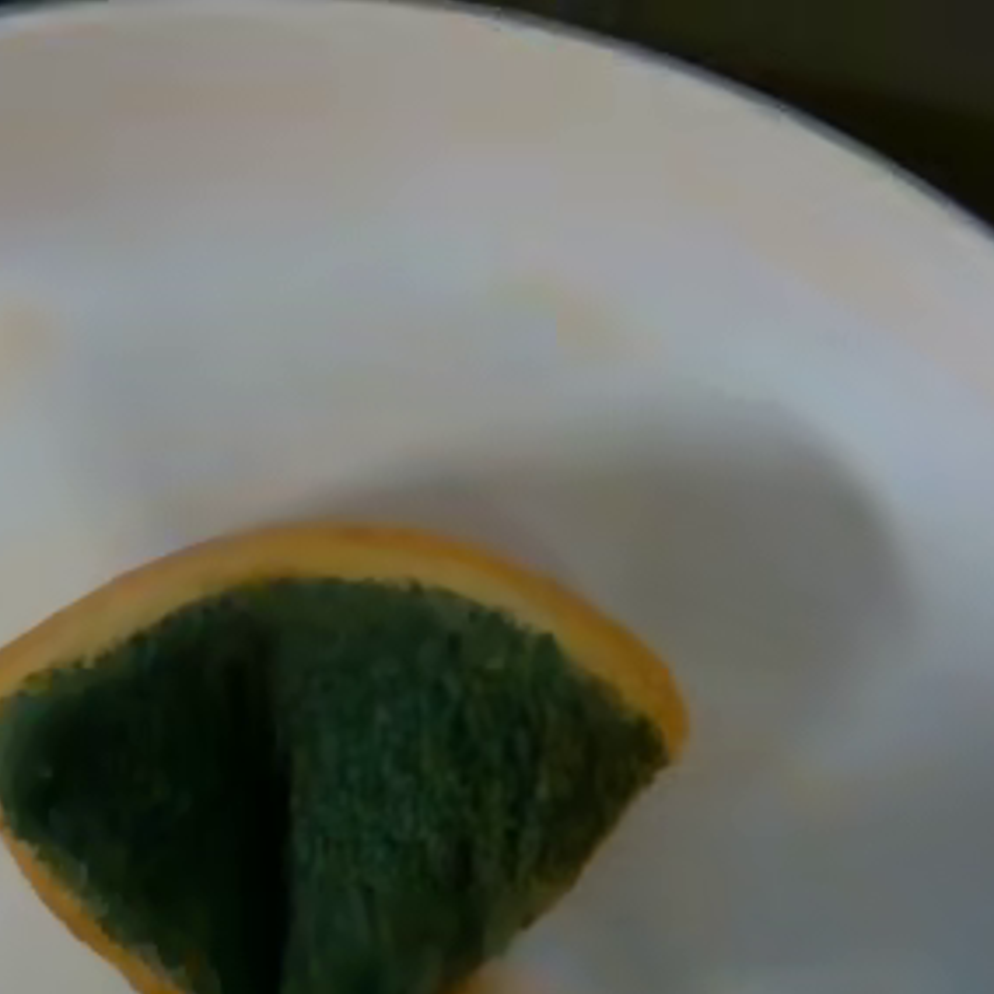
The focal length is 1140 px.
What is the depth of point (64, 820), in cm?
9.0
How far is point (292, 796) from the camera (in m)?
0.086
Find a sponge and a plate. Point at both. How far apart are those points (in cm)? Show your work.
Sponge: pixel (313, 750), depth: about 8.6 cm
Plate: pixel (103, 281), depth: about 10.0 cm
Difference across the image: about 4.4 cm
Depth difference = 10.0 - 8.6 = 1.4 cm
Total distance = sqrt(difference across the image^2 + depth difference^2) = sqrt(4.4^2 + 1.4^2) = 4.6 cm
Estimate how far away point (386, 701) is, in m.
0.087
